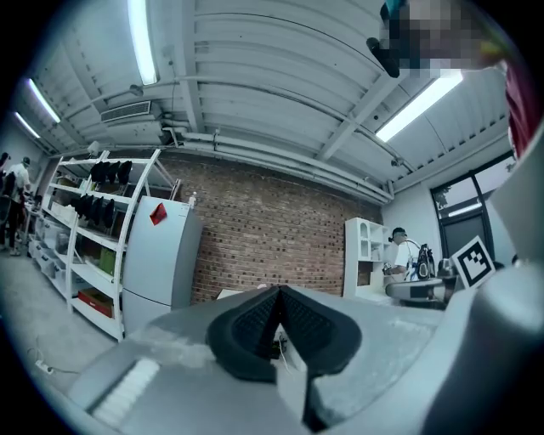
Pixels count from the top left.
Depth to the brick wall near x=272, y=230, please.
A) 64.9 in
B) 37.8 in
A
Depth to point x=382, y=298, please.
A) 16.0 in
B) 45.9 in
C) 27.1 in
B
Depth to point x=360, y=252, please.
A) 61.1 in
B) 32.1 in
A
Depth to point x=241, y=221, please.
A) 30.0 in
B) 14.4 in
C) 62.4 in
C
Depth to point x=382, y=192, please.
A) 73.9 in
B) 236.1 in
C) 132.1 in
A
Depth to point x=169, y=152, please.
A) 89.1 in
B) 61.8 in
B
